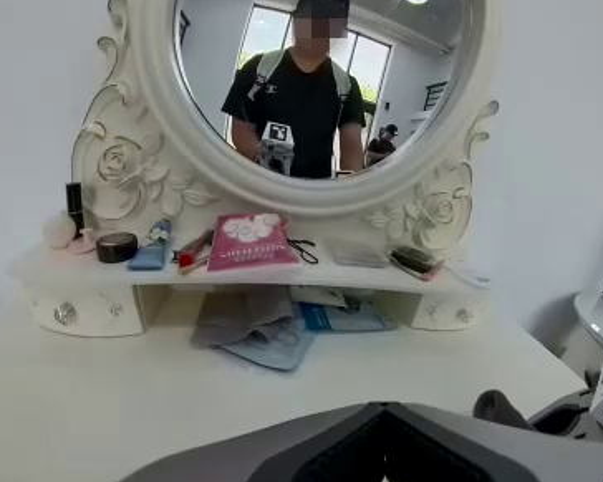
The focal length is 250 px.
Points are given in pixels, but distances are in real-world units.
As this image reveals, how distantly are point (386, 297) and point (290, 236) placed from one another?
21.2 cm

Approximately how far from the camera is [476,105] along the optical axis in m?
0.340

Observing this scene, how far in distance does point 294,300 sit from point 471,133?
16.46 inches

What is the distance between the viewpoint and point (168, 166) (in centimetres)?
34.8

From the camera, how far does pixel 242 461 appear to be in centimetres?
6.1

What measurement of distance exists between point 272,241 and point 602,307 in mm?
1489

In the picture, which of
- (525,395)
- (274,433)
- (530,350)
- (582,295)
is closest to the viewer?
(274,433)

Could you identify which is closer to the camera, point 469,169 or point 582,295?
point 469,169

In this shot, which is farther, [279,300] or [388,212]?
[388,212]

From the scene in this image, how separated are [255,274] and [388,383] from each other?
7.98 inches

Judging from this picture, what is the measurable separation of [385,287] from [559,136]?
0.597 metres

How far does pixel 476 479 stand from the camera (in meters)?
0.036

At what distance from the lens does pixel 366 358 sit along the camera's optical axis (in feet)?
0.965

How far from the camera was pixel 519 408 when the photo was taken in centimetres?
19.6

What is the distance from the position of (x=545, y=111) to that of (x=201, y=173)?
68.1 centimetres

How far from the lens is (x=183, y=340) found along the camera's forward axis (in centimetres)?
30.0

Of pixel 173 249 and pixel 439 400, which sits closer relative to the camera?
pixel 439 400

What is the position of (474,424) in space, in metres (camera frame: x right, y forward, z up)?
(0.059, 0.060, -0.067)

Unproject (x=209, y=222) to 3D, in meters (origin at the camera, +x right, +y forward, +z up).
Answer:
(-0.134, 0.381, 0.028)

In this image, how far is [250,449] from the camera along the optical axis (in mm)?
67

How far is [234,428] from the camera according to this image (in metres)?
0.199

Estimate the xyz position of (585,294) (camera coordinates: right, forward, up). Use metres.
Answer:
(1.280, 0.649, -0.194)

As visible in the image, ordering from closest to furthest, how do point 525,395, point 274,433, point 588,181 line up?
point 274,433, point 525,395, point 588,181
